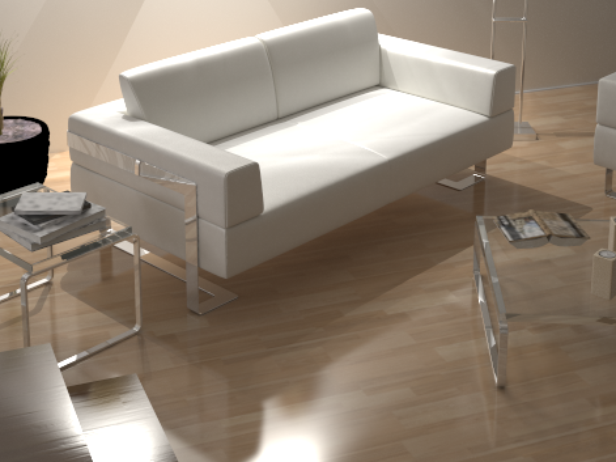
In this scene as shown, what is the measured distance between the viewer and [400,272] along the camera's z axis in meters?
4.50

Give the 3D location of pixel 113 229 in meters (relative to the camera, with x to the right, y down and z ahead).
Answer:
(-0.65, 0.00, 3.86)

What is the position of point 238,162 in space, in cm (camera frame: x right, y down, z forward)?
(-24, -23, 393)

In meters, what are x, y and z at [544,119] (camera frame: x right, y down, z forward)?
(1.25, -0.59, 6.11)

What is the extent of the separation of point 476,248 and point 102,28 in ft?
7.06

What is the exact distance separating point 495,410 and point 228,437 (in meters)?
0.82

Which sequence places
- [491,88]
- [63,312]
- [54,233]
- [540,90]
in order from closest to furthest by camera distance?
[54,233], [63,312], [491,88], [540,90]

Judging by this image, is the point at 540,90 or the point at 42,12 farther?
the point at 540,90

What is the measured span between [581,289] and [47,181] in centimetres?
254

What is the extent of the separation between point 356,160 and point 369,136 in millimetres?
247

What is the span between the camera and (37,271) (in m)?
3.64

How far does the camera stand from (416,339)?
406 centimetres

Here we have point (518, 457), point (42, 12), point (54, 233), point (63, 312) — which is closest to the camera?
point (518, 457)

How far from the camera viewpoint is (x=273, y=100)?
4.83 meters

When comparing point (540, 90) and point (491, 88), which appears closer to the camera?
point (491, 88)

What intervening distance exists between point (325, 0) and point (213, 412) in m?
2.80

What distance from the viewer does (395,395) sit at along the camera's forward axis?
12.3 feet

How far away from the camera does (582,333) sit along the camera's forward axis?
4.12m

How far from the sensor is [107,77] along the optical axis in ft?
18.2

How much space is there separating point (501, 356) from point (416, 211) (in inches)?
53.8

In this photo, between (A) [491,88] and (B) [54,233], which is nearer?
(B) [54,233]

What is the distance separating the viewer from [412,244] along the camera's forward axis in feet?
15.5

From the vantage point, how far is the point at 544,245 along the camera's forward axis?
163 inches
